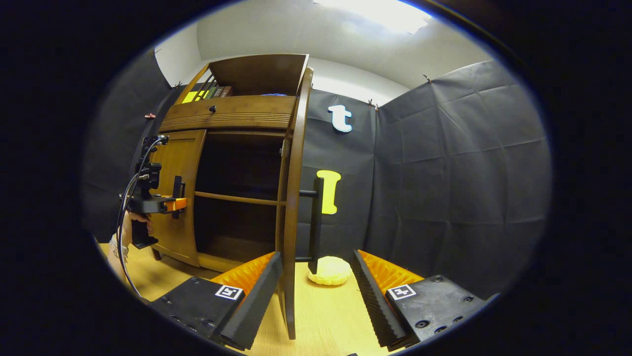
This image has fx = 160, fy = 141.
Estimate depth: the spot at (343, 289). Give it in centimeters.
50.2
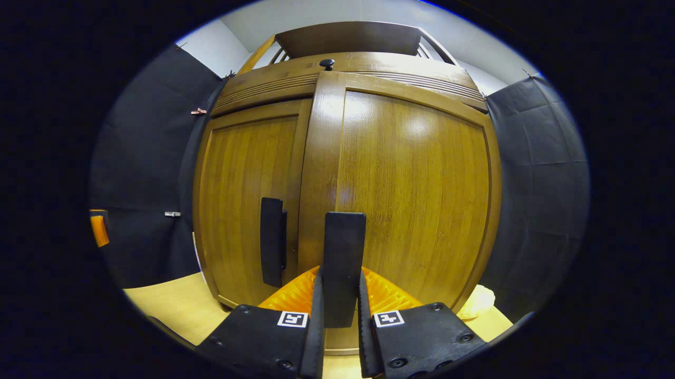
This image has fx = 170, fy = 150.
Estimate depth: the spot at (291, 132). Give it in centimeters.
23.9
